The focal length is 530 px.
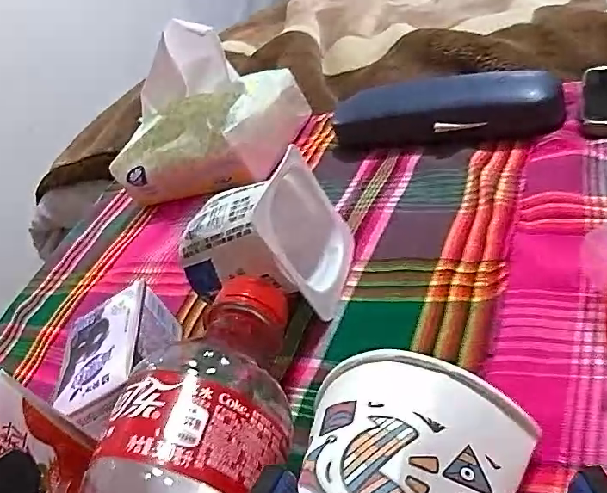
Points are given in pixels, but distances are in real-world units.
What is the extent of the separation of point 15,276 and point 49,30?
0.718 m

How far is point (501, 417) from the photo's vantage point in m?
0.133

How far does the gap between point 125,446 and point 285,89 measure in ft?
1.011

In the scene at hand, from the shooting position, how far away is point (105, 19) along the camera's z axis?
155.3cm

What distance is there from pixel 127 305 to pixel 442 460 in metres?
0.168

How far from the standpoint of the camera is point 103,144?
69.7 cm

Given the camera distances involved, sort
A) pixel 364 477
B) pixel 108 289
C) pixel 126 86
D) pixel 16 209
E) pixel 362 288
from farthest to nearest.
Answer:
pixel 126 86, pixel 16 209, pixel 108 289, pixel 362 288, pixel 364 477

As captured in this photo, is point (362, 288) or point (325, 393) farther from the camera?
point (362, 288)

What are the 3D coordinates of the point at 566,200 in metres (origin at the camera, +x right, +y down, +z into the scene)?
(0.116, -0.024, 0.217)

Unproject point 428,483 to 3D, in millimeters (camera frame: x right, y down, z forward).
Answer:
(29, 58, 118)

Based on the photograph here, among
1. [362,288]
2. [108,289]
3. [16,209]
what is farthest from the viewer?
[16,209]

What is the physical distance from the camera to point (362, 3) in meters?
0.900

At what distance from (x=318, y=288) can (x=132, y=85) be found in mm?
1653

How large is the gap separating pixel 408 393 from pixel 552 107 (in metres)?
0.203

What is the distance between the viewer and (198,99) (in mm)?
377

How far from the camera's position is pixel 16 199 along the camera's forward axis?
1328mm

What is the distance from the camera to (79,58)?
4.876 feet

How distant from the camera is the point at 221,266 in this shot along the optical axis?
228 mm

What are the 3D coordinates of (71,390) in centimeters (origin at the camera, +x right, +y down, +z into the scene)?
(-10.4, 5.6, 21.1)

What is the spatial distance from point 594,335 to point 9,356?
38.1 centimetres

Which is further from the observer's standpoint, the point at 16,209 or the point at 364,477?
the point at 16,209

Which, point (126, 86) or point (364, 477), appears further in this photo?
point (126, 86)

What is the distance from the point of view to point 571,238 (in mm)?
199
